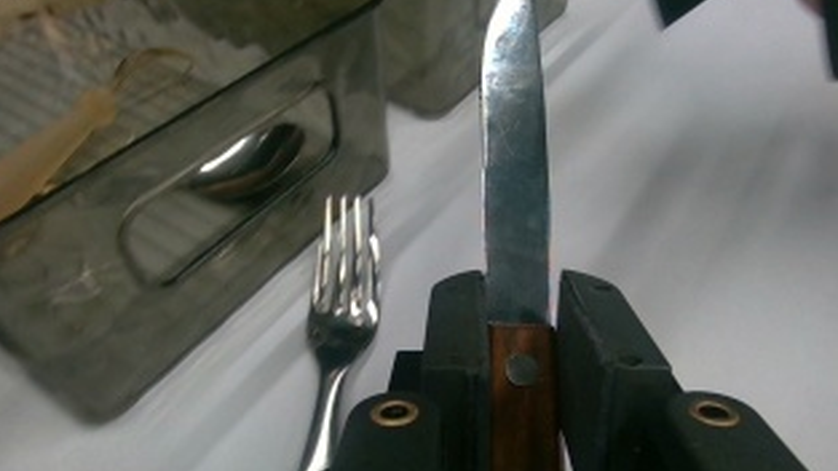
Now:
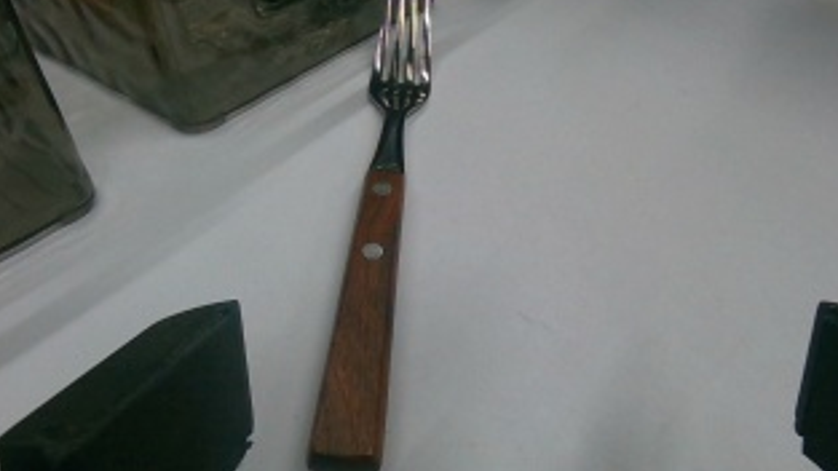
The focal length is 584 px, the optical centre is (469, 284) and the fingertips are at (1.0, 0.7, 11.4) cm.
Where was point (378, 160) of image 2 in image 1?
[312, 444]
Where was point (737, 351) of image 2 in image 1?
out of view
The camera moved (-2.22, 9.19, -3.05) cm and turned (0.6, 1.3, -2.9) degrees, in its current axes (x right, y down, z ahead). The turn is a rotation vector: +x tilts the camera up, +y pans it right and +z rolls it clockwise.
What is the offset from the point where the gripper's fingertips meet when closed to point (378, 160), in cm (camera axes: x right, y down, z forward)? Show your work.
Same point in image 1: (312, 444)
Lens distortion: small
Corrected for the turn = (312, 444) rotated by (-0.6, -1.3, 2.9) degrees = (289, 443)
Parallax in y = 443 − 160 = 283 px
Pixels from centre = 443 − 284 = 159 px
Depth = (focal length × move down − pixels from centre × move ahead) ÷ parallax = (584 × 9.19 − 159 × (-3.05)) ÷ 283 = (5366.96 − (-484.95)) ÷ 283 = 5851.91 ÷ 283 = 20.7 cm
Right of the camera = (x − centre x) × depth ÷ focal length = (378 − 469) × 20.7 ÷ 584 = -3.2 cm
Down from the camera = (y − centre y) × depth ÷ focal length = (160 − 284) × 20.7 ÷ 584 = -4.4 cm
From the fingertips = (right, down, depth) − fingertips = (-3.2, -4.4, 20.7) − (1.0, 0.7, 11.4) = (-4.2, -5.1, 9.3) cm
Between the fingers? no
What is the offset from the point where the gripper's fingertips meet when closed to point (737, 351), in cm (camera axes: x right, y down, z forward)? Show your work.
Same point in image 1: out of view, so can't triangulate
Estimated depth ≈ 16.6 cm
Right of the camera = (x − centre x) × depth ÷ focal length = (737 − 469) × 16.6 ÷ 584 = 7.6 cm
Down from the camera = (y − centre y) × depth ÷ focal length = (351 − 284) × 16.6 ÷ 584 = 1.9 cm
From the fingertips = (right, down, depth) − fingertips = (7.6, 1.9, 16.6) − (1.0, 0.7, 11.4) = (6.6, 1.2, 5.2) cm
Between the fingers? no
